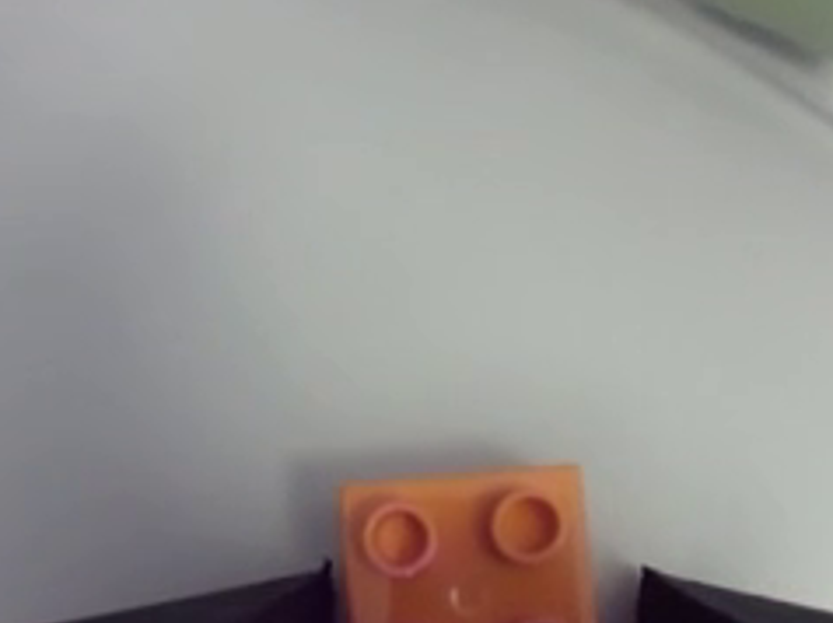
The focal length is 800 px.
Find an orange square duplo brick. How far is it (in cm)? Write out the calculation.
Location: (470, 600)
Endpoints: (340, 607), (594, 582)
Size in the image = sqrt((594 - 340)^2 + (607 - 582)^2) = 255 px
Real size ≈ 3.2 cm
Depth = focal length * real size / size in the image = 800 * 3.2 / 255 = 10.0 cm
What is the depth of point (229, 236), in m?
0.129
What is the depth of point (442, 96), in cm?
13.6
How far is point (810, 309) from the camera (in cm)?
12.7
